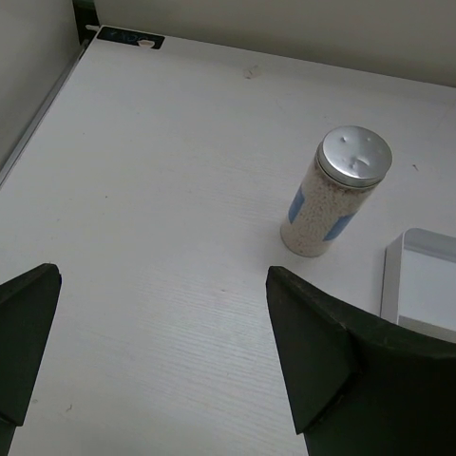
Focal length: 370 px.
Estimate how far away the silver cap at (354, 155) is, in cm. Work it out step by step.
Real span ≈ 5.6 cm
Edge pixels: (323, 140), (386, 172)
Span in pixels = √((386 − 323)² + (172 − 140)²) = 71 px
Distance from the camera = focal length × real span / span in pixels = 370 × 5.6 / 71 = 29.2 cm
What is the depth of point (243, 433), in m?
0.34
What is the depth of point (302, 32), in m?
0.55
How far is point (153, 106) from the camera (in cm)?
53.4
